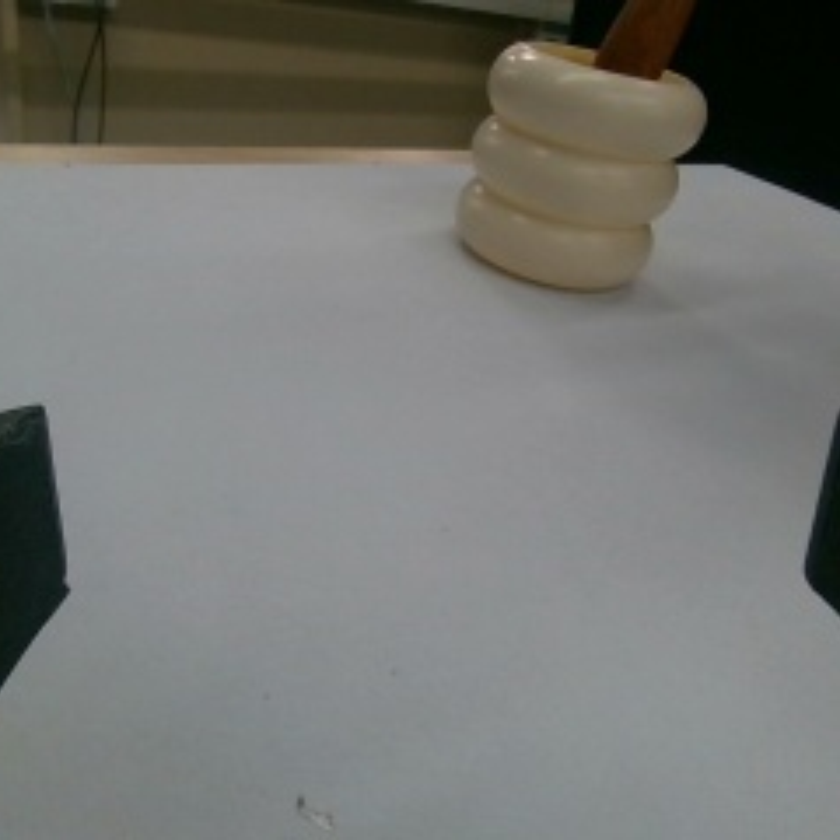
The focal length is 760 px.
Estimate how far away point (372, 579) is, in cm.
19.5
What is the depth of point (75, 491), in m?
0.20
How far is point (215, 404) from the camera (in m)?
0.25
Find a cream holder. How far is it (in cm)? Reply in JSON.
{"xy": [586, 131], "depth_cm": 33.6}
